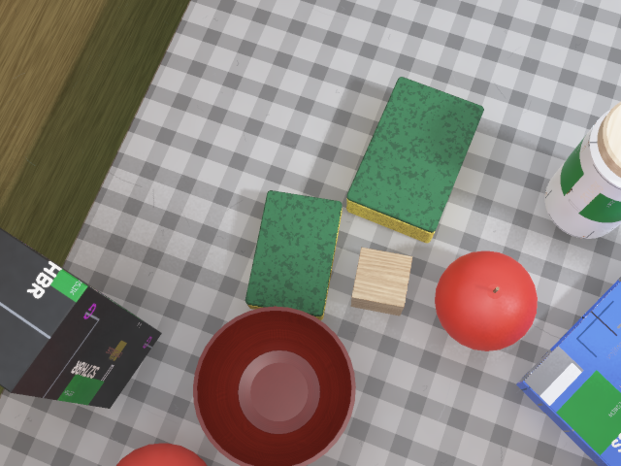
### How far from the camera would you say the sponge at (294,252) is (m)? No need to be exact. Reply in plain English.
Roughly 0.59 meters from the viewpoint.

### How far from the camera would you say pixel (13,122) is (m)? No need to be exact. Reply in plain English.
Roughly 0.72 meters from the viewpoint.

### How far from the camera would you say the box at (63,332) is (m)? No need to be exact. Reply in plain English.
Roughly 0.43 meters from the viewpoint.

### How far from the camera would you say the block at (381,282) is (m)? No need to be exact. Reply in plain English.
Roughly 0.56 meters from the viewpoint.

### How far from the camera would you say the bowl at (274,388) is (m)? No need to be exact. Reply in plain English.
Roughly 0.58 meters from the viewpoint.

